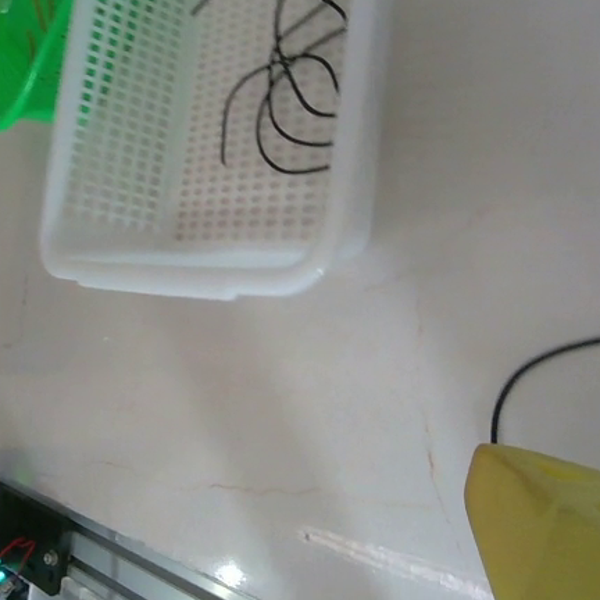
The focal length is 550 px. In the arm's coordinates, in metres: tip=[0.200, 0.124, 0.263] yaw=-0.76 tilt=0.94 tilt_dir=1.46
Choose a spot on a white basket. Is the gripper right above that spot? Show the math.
White basket: at (147, 214)
Where the gripper would land: (534, 424)
Offset right in the image ≈ -0.267 m
Offset up in the image ≈ 0.165 m
Image right, in the arm's axes = (cos(yaw), sin(yaw)) = (cos(-0.76), sin(-0.76)) = (0.725, -0.689)
Image up, in the arm's axes = (-sin(yaw), cos(yaw)) = (0.689, 0.725)
Move = offset right * image right + offset up * image up = -0.267 * (0.725, -0.689) + 0.165 * (0.689, 0.725) = (-0.080, 0.304) m
Target = tip + move = (0.200, 0.124) + (-0.080, 0.304) = (0.120, 0.428) m
Length of the move = sqrt((-0.080)^2 + 0.304^2) = 0.314 m
Lined up (within 0.02 m)? 0.314 >= 0.02, so no
